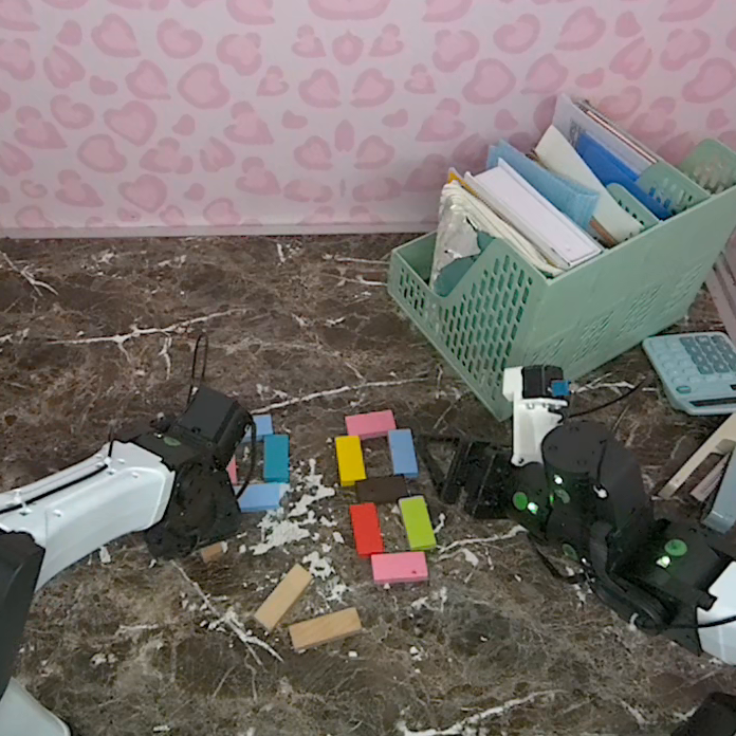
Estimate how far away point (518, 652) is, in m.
0.836
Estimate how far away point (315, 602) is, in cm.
87.2
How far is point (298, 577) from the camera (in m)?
0.885
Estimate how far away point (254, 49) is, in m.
1.047
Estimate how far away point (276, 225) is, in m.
1.243
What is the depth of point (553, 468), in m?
0.608
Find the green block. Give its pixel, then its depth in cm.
(415, 511), 92.3 cm
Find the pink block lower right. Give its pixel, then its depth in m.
(393, 568), 0.888 m
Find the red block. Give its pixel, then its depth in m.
(367, 523), 0.922 m
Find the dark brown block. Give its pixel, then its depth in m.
(372, 489), 0.949 m
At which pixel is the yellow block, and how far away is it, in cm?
(349, 447), 98.6 cm
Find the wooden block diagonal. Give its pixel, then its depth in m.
(271, 612), 0.859 m
